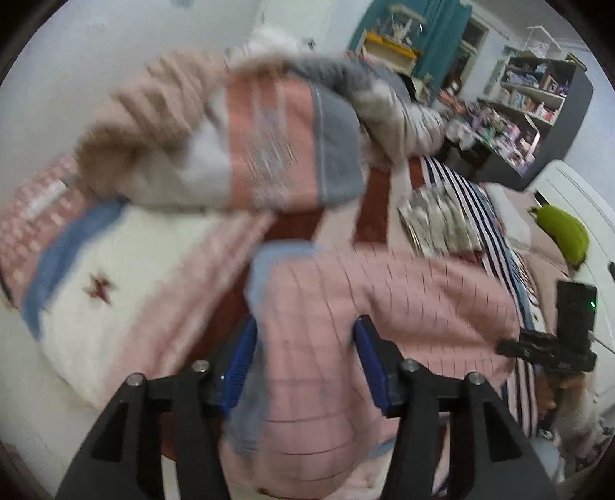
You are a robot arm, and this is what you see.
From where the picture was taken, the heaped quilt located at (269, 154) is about 0.346 metres away.
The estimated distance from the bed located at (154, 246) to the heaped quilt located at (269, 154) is 0.222 metres.
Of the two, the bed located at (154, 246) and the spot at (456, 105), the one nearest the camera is the bed located at (154, 246).
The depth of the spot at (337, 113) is 0.398 metres.
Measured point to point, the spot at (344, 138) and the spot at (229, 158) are 0.241 metres apart.
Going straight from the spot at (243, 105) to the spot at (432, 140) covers 0.972 metres.
